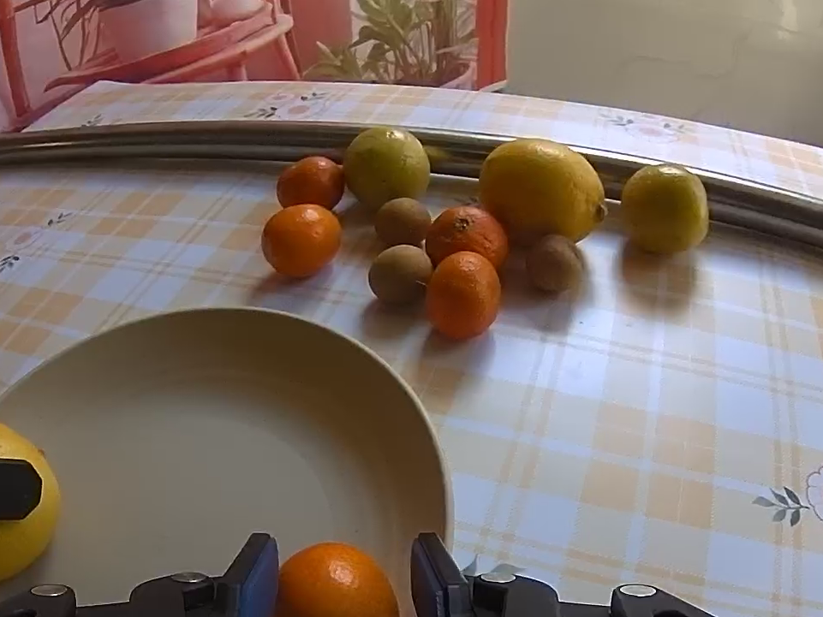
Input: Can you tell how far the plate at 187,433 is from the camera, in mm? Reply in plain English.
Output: Relative to the camera, the plate at 187,433 sits at a depth of 250mm.
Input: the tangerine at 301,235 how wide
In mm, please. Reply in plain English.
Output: From the image, the width of the tangerine at 301,235 is estimated at 39mm.
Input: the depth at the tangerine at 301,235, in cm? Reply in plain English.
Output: The range from the camera to the tangerine at 301,235 is 29.6cm.
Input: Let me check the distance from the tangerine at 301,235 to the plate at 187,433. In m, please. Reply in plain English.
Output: The direct distance between the tangerine at 301,235 and the plate at 187,433 works out to 0.110m.
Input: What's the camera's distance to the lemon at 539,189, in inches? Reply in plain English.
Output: The lemon at 539,189 lies at roughly 10.8in from the camera.
